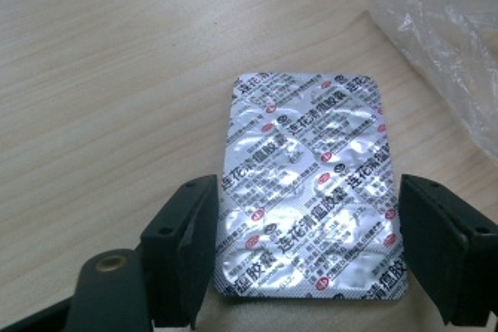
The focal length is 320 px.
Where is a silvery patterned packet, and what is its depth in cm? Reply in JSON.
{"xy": [309, 244], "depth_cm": 8.7}
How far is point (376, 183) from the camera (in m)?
0.094
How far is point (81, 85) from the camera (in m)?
0.140
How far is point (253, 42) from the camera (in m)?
0.153
